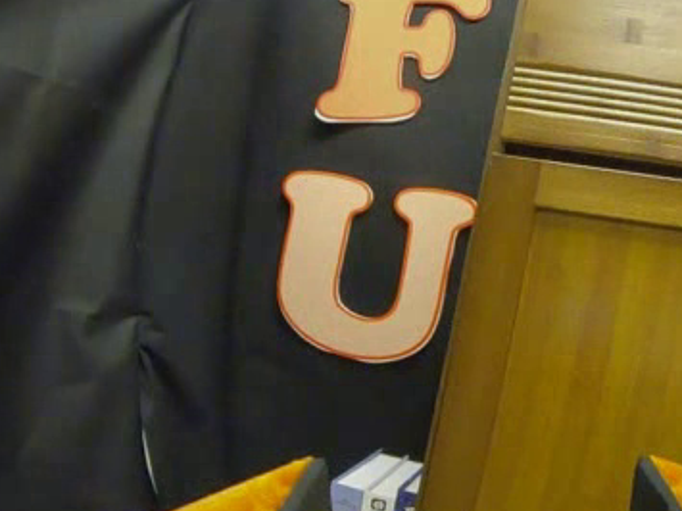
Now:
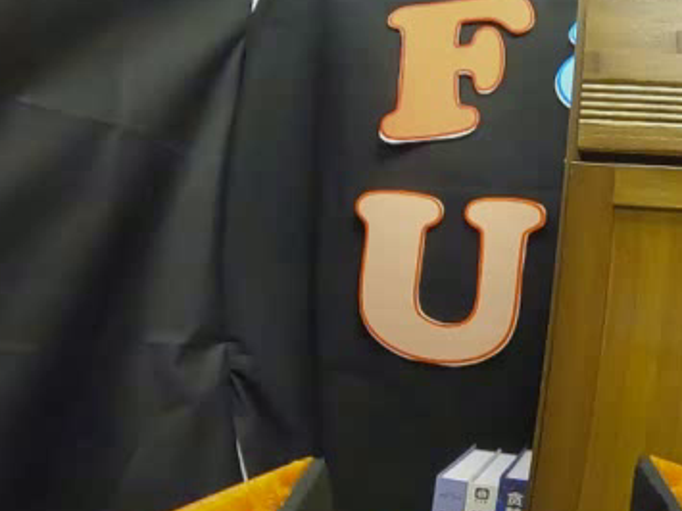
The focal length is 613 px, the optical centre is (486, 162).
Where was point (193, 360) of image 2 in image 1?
[102, 332]
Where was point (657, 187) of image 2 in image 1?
[589, 191]
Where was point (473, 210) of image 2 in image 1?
[403, 200]
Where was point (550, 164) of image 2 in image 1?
[477, 156]
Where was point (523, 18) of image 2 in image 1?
[478, 4]
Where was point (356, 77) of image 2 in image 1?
[299, 51]
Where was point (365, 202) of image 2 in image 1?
[293, 182]
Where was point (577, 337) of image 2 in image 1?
[482, 344]
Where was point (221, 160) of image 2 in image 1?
[151, 127]
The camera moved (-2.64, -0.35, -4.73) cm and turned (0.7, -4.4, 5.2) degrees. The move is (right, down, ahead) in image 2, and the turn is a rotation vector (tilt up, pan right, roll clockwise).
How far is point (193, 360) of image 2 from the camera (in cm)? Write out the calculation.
Match in image 1: (102, 332)
Lens distortion: too large to triangulate
Depth by eye ≈ 86.0 cm
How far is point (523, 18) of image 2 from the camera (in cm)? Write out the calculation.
Match in image 1: (478, 4)
Lens distortion: too large to triangulate
Depth by eye ≈ 100.9 cm
